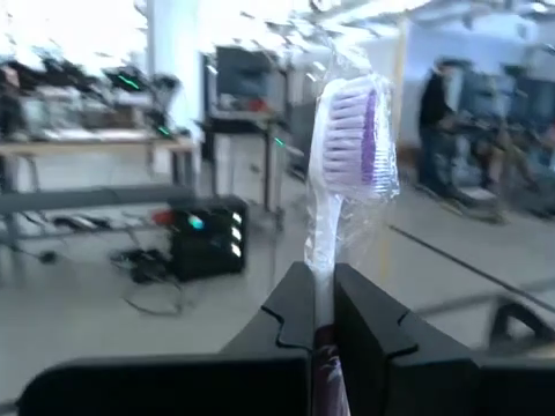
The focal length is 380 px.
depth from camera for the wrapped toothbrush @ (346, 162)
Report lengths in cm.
9.4 cm
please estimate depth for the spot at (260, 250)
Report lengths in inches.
113.1 in
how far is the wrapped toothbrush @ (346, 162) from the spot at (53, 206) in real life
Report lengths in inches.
98.4 in
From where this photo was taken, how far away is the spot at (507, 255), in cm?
290.1 cm
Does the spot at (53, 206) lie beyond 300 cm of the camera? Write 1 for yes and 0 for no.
0
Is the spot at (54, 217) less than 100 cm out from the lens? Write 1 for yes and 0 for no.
0
